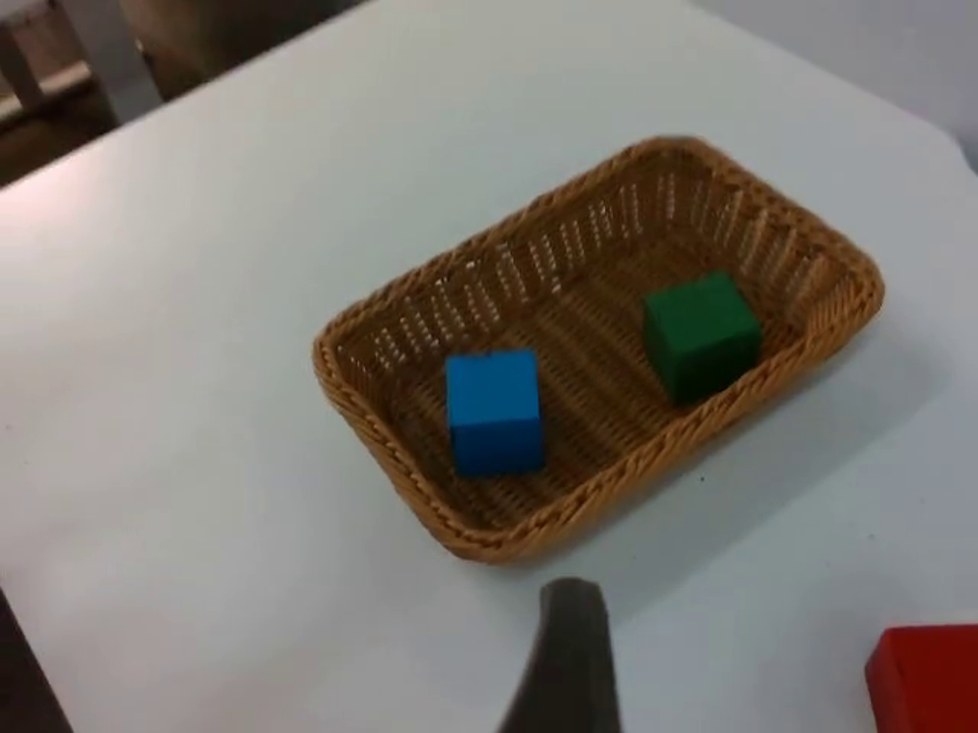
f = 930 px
Q: Measuring horizontal pixel position from the image's left edge, is the blue cube seen at (494, 396) farther from that edge than the green cube seen at (700, 329)?
A: No.
Q: Trading the positions of the red cube seen at (922, 668) and the green cube seen at (700, 329), which of them, the red cube seen at (922, 668) or the green cube seen at (700, 329), moves to the left?
A: The red cube.
Q: Horizontally speaking, is the red cube seen at (922, 668) between the blue cube seen at (494, 396) and the right edge of the image?
A: Yes.
